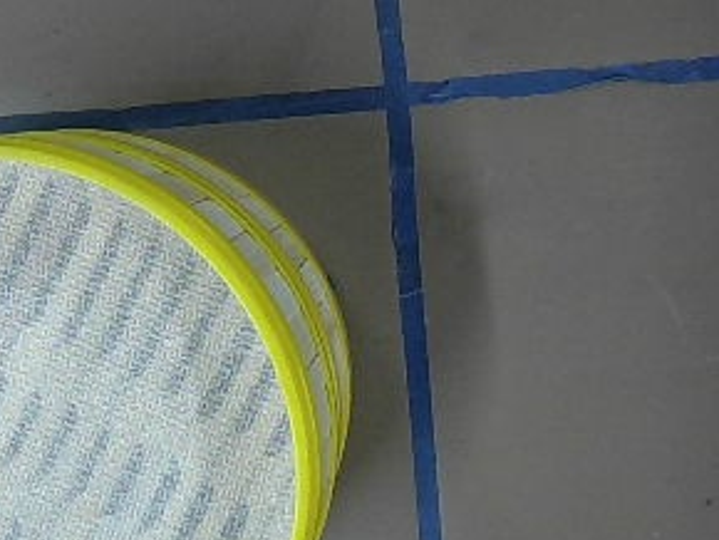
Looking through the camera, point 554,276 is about 490 millimetres away.
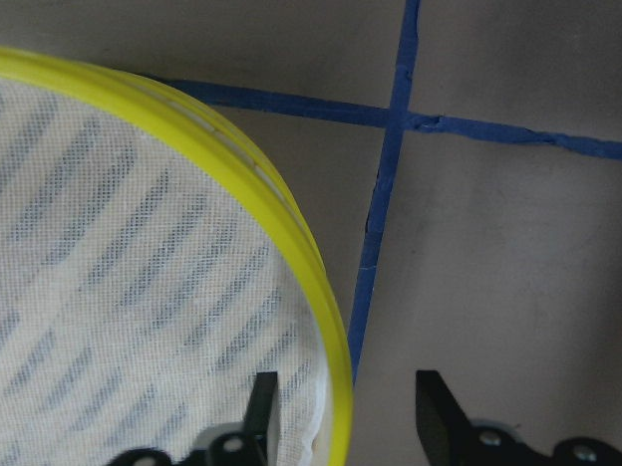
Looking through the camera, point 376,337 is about 279 millimetres away.
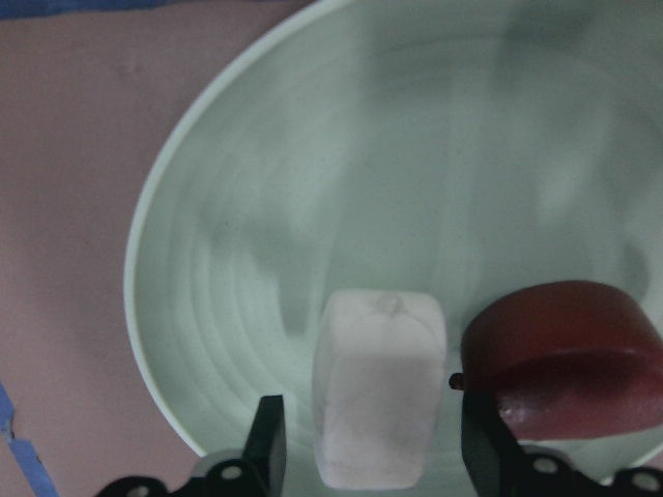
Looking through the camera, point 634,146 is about 142 millimetres away.
